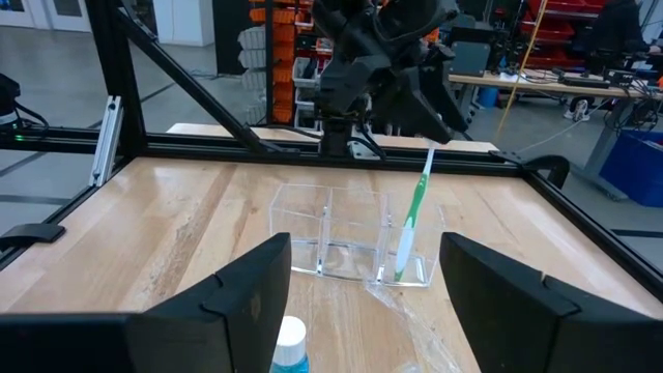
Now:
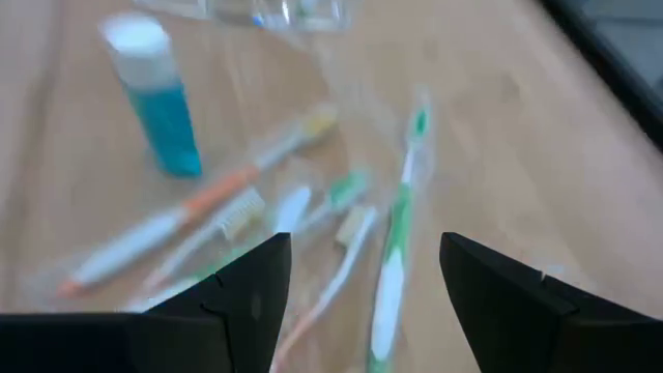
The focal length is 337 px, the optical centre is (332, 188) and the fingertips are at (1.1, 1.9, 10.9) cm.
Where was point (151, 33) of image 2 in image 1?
[299, 329]
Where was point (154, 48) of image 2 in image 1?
[299, 339]
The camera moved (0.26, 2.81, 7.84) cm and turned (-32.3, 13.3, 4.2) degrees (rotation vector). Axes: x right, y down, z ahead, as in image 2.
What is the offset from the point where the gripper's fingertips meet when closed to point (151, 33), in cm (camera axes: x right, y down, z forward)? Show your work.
Same point in image 1: (299, 329)
Lens distortion: small
Corrected for the turn = (299, 329) rotated by (32.3, -13.3, -4.2) degrees = (223, 137)
Parallax in y = 137 - 33 = 104 px
Pixels from centre = 137 - 188 = -51 px
Depth = (focal length × move down - pixels from centre × move ahead) / parallax = (337 × 2.81 - (-51) × 7.84) / 104 = (946.97 - (-399.84)) / 104 = 1346.81 / 104 = 13.0 cm
Right of the camera = (x - centre x) × depth / focal length = (151 - 332) × 13.0 / 337 = -7.0 cm
Down from the camera = (y - centre y) × depth / focal length = (33 - 188) × 13.0 / 337 = -6.0 cm
From the fingertips = (right, down, depth) - fingertips = (-7.0, -6.0, 13.0) - (1.1, 1.9, 10.9) = (-8.1, -7.9, 2.1) cm
Would the fingertips close on that exact spot? no
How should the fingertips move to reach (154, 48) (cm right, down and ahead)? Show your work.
Same point in image 1: (299, 339)
Lens distortion: small
Corrected for the turn = (299, 339) rotated by (32.3, -13.3, -4.2) degrees = (225, 146)
Parallax in y = 146 - 48 = 98 px
Pixels from centre = 146 - 188 = -42 px
Depth = (focal length × move down - pixels from centre × move ahead) / parallax = (337 × 2.81 - (-42) × 7.84) / 98 = (946.97 - (-329.28)) / 98 = 1276.25 / 98 = 13.0 cm
Right of the camera = (x - centre x) × depth / focal length = (154 - 332) × 13.0 / 337 = -6.9 cm
Down from the camera = (y - centre y) × depth / focal length = (48 - 188) × 13.0 / 337 = -5.4 cm
From the fingertips = (right, down, depth) - fingertips = (-6.9, -5.4, 13.0) - (1.1, 1.9, 10.9) = (-8.0, -7.3, 2.1) cm
Would the fingertips close on that exact spot? no
